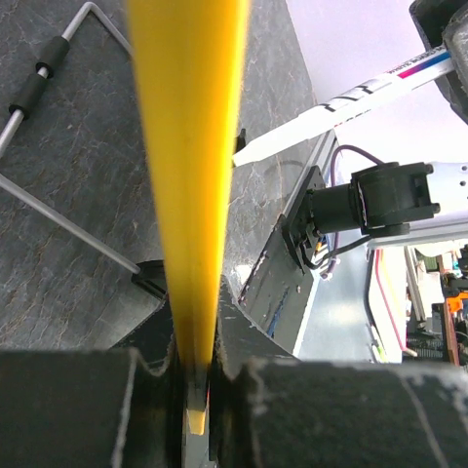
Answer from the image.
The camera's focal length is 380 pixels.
> how much distance between gripper fingers and the yellow strip at <187, 41>
(Unit: millimetres)
120 millimeters.
